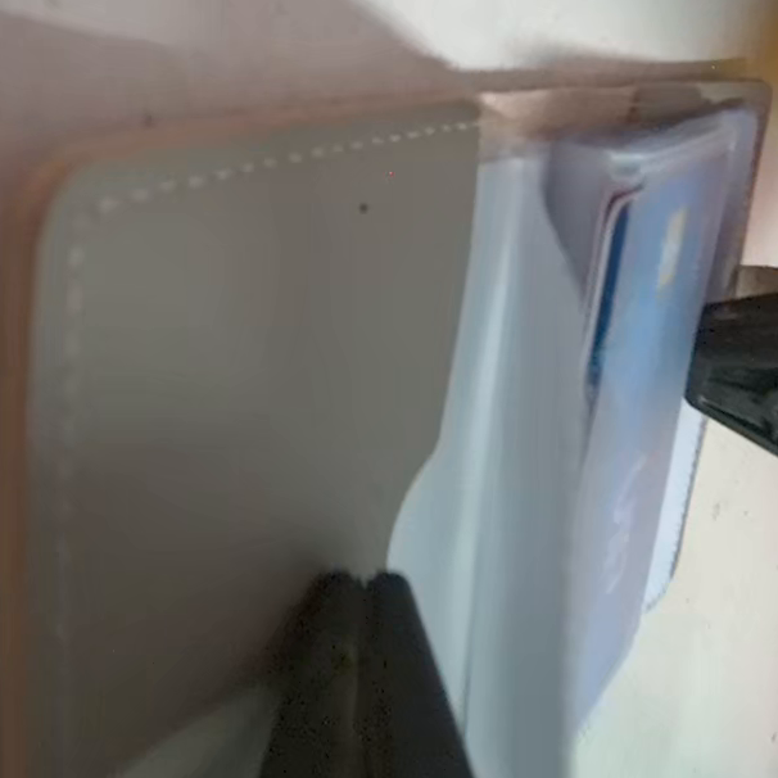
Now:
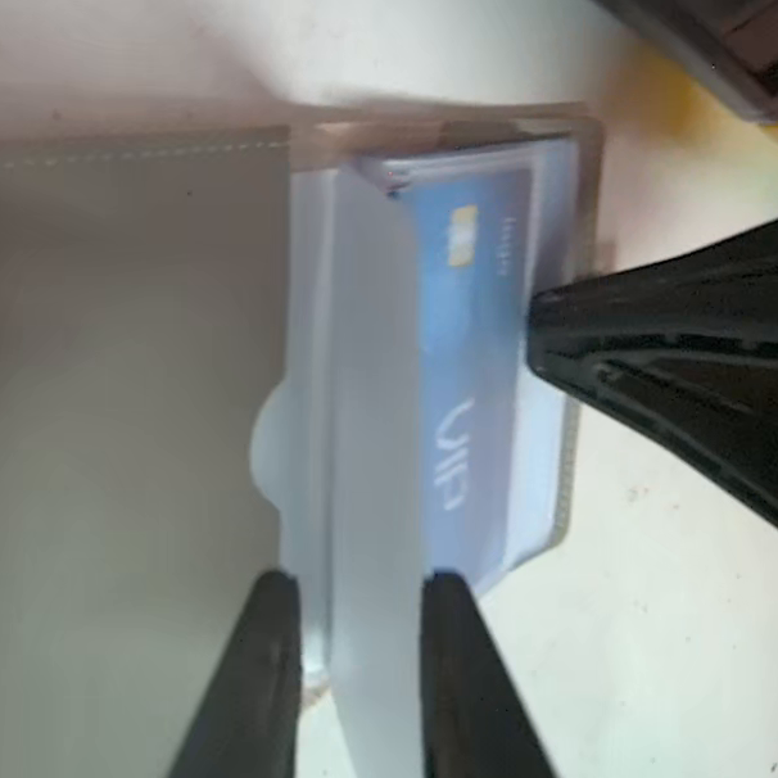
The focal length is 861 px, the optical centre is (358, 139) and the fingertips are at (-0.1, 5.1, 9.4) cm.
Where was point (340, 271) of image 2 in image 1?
[516, 296]
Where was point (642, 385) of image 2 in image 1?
out of view
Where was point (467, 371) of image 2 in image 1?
[647, 420]
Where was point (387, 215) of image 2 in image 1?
[592, 222]
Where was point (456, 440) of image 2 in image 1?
[626, 509]
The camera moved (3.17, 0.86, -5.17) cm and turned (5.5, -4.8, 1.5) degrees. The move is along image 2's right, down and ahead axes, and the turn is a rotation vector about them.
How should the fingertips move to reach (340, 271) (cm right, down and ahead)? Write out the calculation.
Same point in image 1: (516, 296)
Lens distortion: small
Corrected for the turn = (516, 296) rotated by (-5.5, 4.8, -1.5) degrees = (602, 382)
Parallax in x = 602 - 340 = 262 px
Pixels from centre = 602 - 358 = 244 px
Depth = (focal length * move right - pixels from centre * move ahead) / parallax = (861 * 3.17 - 244 * (-5.17)) / 262 = (2729.37 - (-1261.48)) / 262 = 3990.85 / 262 = 15.2 cm
Right of the camera = (x - centre x) * depth / focal length = (340 - 358) * 15.2 / 861 = -0.3 cm
Down from the camera = (y - centre y) * depth / focal length = (271 - 139) * 15.2 / 861 = 2.3 cm
From the fingertips = (right, down, depth) - fingertips = (-0.3, 2.3, 15.2) - (-0.1, 5.1, 9.4) = (-0.2, -2.8, 5.8) cm
Would closing now pinch that exact spot? no
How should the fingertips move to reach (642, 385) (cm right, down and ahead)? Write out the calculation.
Same point in image 1: out of view, so can't triangulate
Depth: about 18.9 cm
Right of the camera: about 6.2 cm
Down from the camera: about 5.1 cm
From the fingertips = (right, down, depth) - fingertips = (6.2, 5.1, 18.9) - (-0.1, 5.1, 9.4) = (6.3, 0.0, 9.5) cm
Would closing now pinch that exact spot? no
